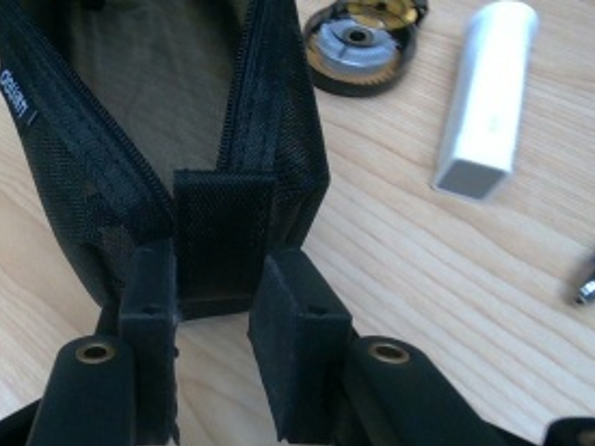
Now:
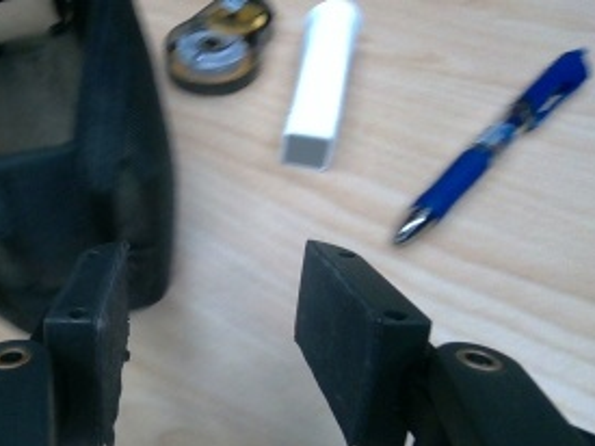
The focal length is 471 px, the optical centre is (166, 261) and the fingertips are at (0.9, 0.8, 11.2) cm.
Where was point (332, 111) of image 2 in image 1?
[508, 138]
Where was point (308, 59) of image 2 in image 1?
[477, 70]
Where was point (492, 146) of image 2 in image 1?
out of view
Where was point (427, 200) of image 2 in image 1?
out of view
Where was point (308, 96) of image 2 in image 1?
[479, 116]
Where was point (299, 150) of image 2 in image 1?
[462, 177]
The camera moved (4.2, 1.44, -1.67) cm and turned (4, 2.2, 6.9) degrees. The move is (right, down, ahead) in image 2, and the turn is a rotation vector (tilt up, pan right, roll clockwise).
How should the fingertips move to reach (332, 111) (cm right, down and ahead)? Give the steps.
In image 1: (508, 138)
Lens distortion: small
Without the rotation = (508, 138) rotated by (-4, -2.2, -6.9) degrees = (461, 138)
Parallax in x = 461 - 332 = 129 px
Pixels from centre = 461 - 166 = 295 px
Depth = (focal length × move right - pixels from centre × move ahead) / parallax = (471 × 4.2 - 295 × (-1.67)) / 129 = (1978.2 - (-492.65)) / 129 = 2470.85 / 129 = 19.2 cm
Right of the camera = (x - centre x) × depth / focal length = (332 - 166) × 19.2 / 471 = 6.8 cm
Down from the camera = (y - centre y) × depth / focal length = (111 - 261) × 19.2 / 471 = -6.1 cm
From the fingertips = (right, down, depth) - fingertips = (6.8, -6.1, 19.2) - (0.9, 0.8, 11.2) = (5.9, -6.9, 8.0) cm
If I closed now, would that point be between the fingertips? no
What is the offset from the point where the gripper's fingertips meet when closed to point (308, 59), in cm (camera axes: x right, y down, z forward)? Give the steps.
In image 1: (477, 70)
Lens distortion: small
Without the rotation = (477, 70) rotated by (-4, -2.2, -6.9) degrees = (422, 78)
Parallax in x = 422 - 308 = 114 px
Pixels from centre = 422 - 166 = 256 px
Depth = (focal length × move right - pixels from centre × move ahead) / parallax = (471 × 4.2 - 256 × (-1.67)) / 114 = (1978.2 - (-427.52)) / 114 = 2405.72 / 114 = 21.1 cm
Right of the camera = (x - centre x) × depth / focal length = (308 - 166) × 21.1 / 471 = 6.4 cm
Down from the camera = (y - centre y) × depth / focal length = (59 - 261) × 21.1 / 471 = -9.0 cm
From the fingertips = (right, down, depth) - fingertips = (6.4, -9.0, 21.1) - (0.9, 0.8, 11.2) = (5.5, -9.8, 9.9) cm
If I closed now, would that point be between the fingertips? no
